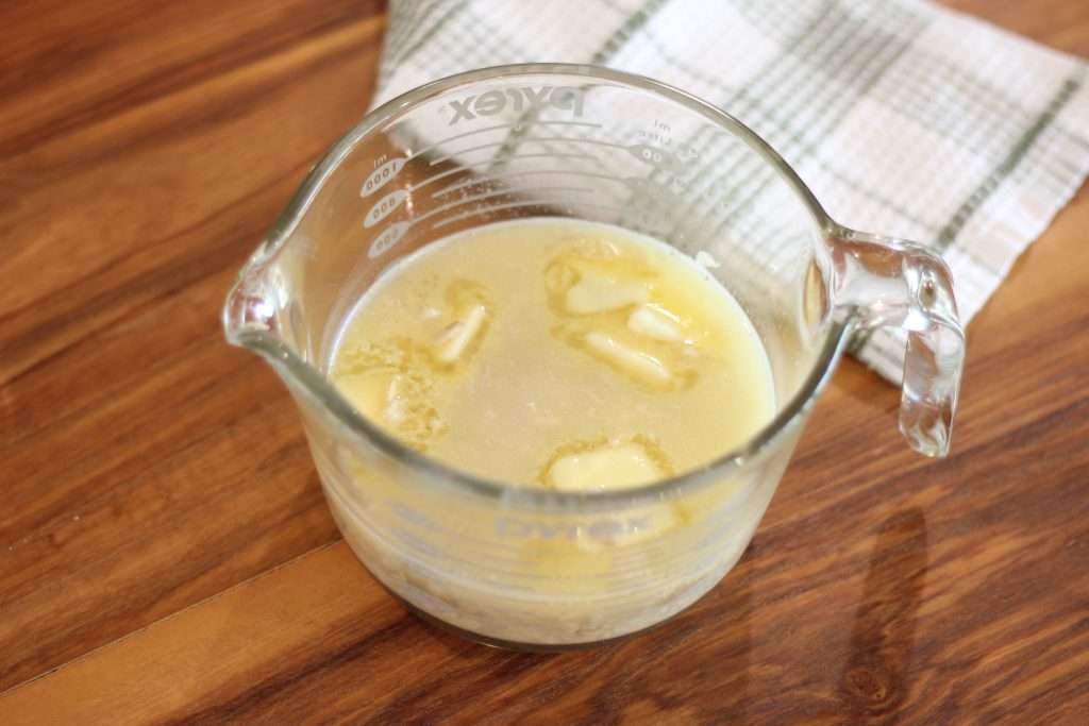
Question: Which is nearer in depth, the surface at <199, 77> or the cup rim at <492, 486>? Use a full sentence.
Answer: Between the surface at <199, 77> and the cup rim at <492, 486>, the lens is nearest to the cup rim at <492, 486>.

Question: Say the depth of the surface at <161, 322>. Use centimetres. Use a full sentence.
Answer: The distance from the camera to the surface at <161, 322> is 66.7 cm.

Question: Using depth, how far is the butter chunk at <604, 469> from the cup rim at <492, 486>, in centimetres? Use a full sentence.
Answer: The segment joining the butter chunk at <604, 469> and the cup rim at <492, 486> has a length of 6.9 cm.

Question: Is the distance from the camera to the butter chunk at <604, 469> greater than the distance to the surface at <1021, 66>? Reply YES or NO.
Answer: NO

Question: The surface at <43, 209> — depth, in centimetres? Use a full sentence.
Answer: The range from the camera to the surface at <43, 209> is 69.5 cm.

